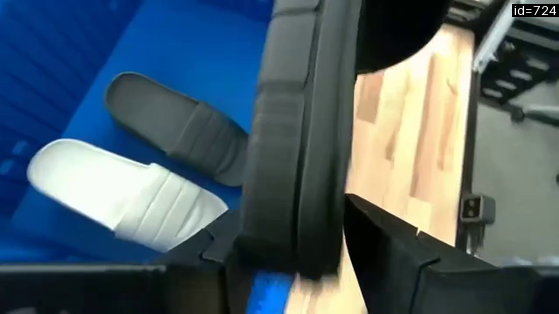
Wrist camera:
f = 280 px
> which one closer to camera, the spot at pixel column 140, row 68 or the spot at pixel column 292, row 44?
spot at pixel column 292, row 44
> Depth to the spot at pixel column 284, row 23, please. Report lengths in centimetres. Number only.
7.8
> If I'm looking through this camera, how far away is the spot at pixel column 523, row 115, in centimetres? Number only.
168.7
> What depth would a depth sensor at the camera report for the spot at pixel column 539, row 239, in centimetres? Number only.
146.9
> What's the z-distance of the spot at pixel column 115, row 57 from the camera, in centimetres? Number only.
51.5
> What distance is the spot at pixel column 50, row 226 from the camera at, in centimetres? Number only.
39.1
